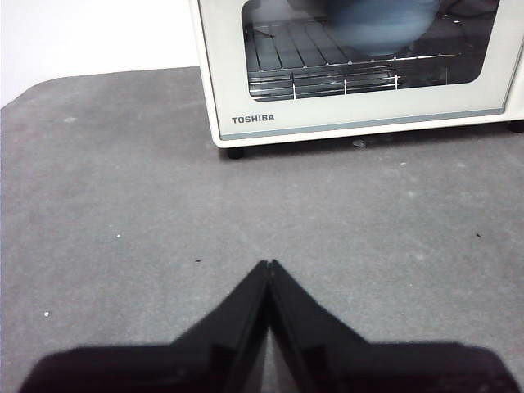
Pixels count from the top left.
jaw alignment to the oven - Right by 2.4 cm and up by 6.1 cm.
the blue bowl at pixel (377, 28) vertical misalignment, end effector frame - Up by 9.5 cm.
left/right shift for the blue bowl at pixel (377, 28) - Right by 9.5 cm.
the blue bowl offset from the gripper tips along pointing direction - 25.5 cm.
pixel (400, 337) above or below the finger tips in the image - Below.
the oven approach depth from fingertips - 25.7 cm.
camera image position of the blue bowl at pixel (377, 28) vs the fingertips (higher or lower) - Higher.
